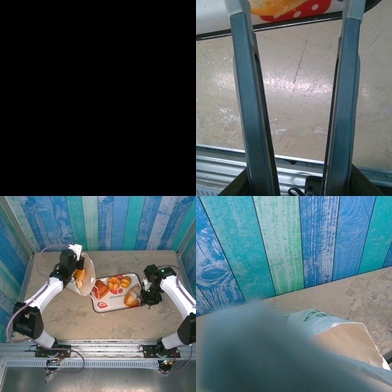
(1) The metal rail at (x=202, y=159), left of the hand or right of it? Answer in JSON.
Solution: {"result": "left"}
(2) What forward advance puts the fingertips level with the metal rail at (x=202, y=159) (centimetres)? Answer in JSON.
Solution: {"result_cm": 17.9}
